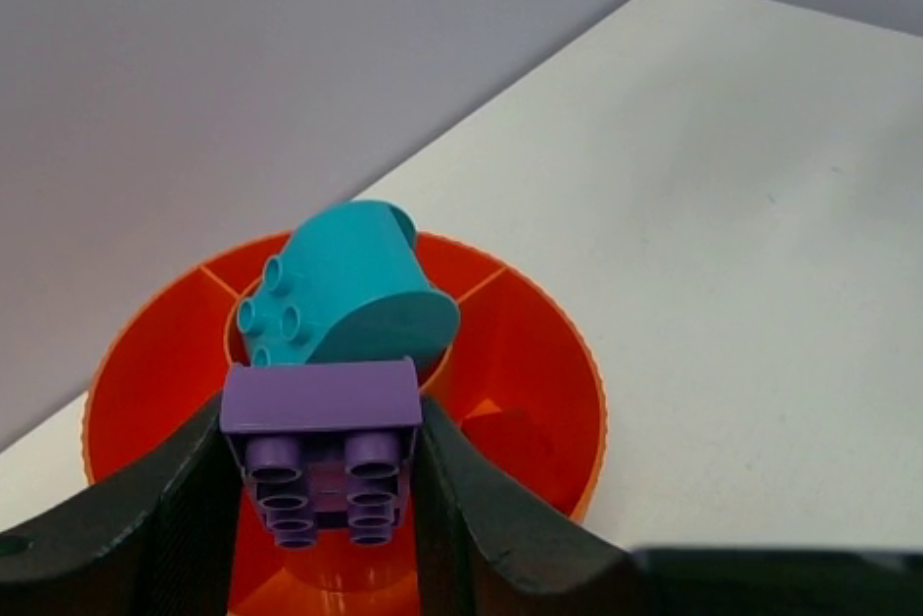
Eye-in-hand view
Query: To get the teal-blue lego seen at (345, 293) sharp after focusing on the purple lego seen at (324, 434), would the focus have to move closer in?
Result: no
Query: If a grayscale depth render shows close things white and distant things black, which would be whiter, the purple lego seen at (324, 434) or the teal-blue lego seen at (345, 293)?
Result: the purple lego
